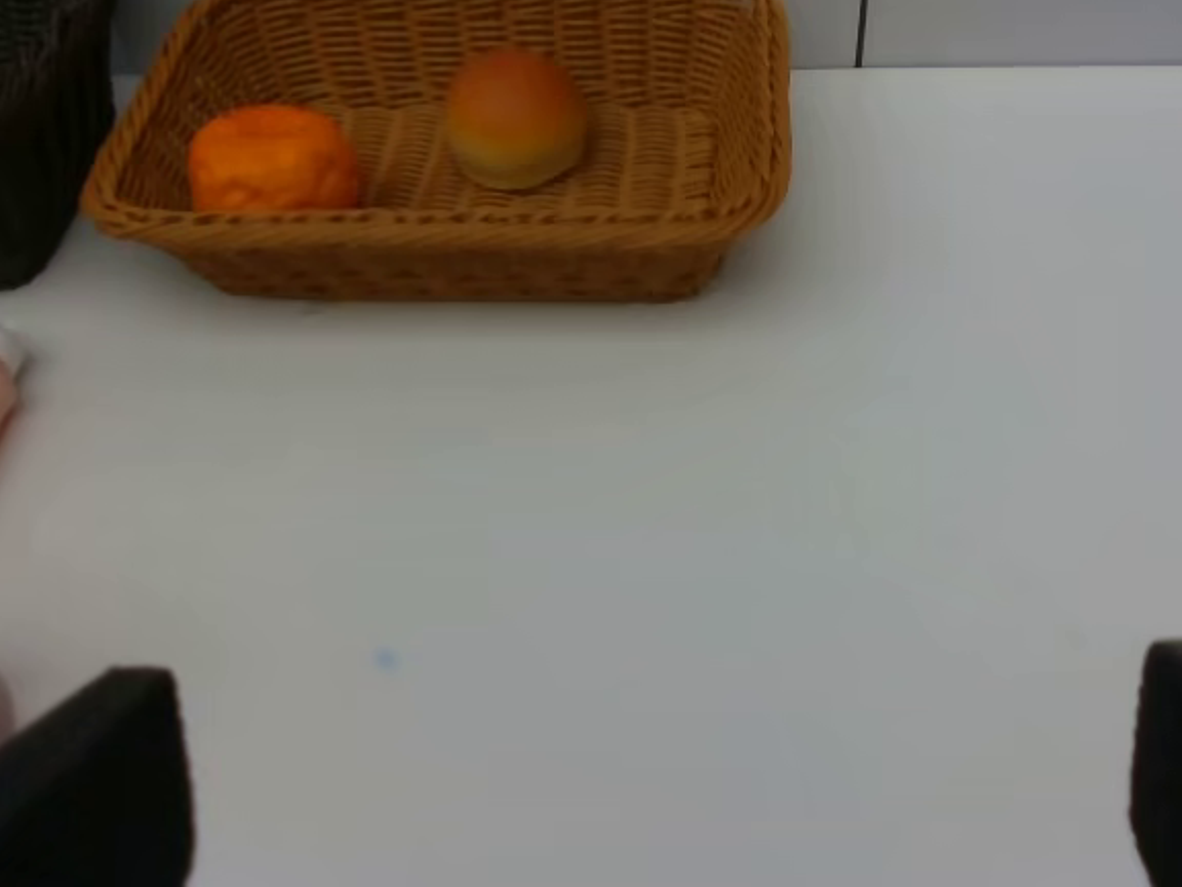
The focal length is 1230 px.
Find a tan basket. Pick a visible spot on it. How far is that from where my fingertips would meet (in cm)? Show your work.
Where the fingertips would meet: pixel (665, 722), depth ≈ 12.0 cm
Tan basket: pixel (676, 60), depth ≈ 61.9 cm
Forward = object depth − fingertip depth = 61.9 − 12.0 = 49.9 cm
Right of the fingertips ≈ 2.5 cm
Down from the fingertips ≈ -20.2 cm
Distance = √(forward² + right² + down²) = √(49.9² + 2.5² + (-20.2)²) = 53.9 cm
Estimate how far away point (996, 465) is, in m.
0.47
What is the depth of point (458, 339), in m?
0.54
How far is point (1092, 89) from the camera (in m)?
0.63
